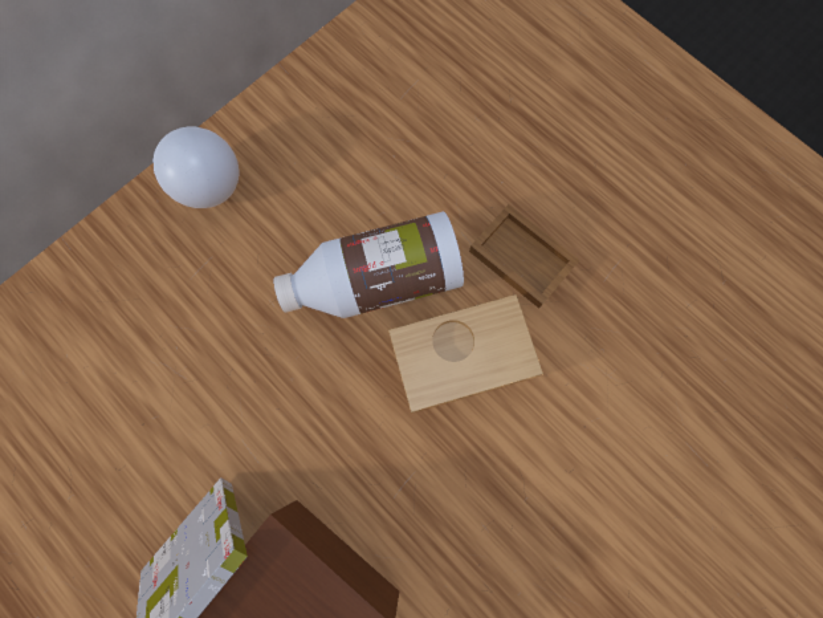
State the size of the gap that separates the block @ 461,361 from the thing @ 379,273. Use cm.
Approx. 1.8 centimeters

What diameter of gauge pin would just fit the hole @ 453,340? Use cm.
Approx. 3.4 centimeters

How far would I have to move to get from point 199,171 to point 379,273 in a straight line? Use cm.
Approx. 16.9 centimeters

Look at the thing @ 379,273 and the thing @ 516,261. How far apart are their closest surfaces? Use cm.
Approx. 1.9 centimeters

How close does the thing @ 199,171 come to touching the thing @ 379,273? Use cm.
Approx. 8.9 centimeters

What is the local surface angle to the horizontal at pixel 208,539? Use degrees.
Approx. 56 deg

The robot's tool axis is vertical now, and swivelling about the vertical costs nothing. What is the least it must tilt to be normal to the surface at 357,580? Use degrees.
Approx. 90 deg

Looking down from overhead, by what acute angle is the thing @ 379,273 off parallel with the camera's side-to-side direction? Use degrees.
Approx. 15 deg

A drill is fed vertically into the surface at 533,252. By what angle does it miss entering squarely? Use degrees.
Approx. 0 deg

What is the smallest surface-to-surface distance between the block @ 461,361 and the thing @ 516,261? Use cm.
Approx. 1.2 centimeters

